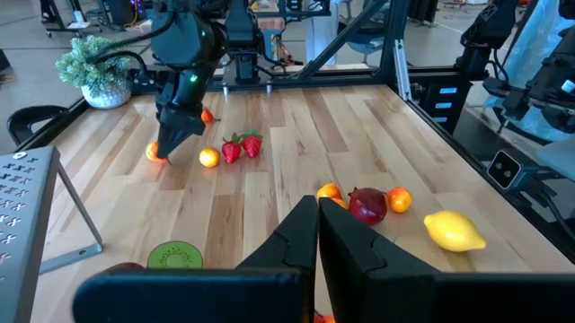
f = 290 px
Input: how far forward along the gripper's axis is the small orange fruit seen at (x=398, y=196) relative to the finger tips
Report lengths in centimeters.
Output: The along-axis distance from the fingertips to the small orange fruit seen at (x=398, y=196) works out to 23.9cm.
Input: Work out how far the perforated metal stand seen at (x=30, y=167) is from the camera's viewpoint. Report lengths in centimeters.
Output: Looking through the camera, the perforated metal stand seen at (x=30, y=167) is about 23.9cm away.
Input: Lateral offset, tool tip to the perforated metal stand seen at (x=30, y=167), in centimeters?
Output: The side-to-side move that centers the gripper on the perforated metal stand seen at (x=30, y=167) is 22.6cm to the left.
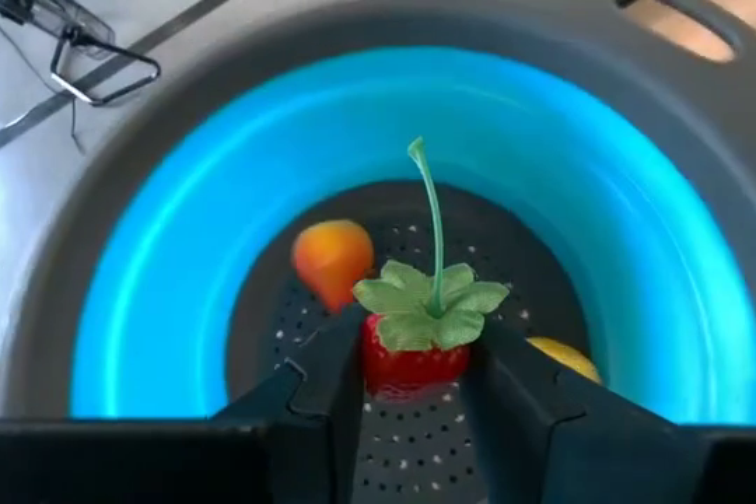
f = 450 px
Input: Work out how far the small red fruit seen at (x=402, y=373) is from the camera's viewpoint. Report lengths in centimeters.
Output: Looking through the camera, the small red fruit seen at (x=402, y=373) is about 8.9cm away.
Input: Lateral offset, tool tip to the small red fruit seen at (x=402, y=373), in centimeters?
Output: The side-to-side move that centers the gripper on the small red fruit seen at (x=402, y=373) is 0.3cm to the left.
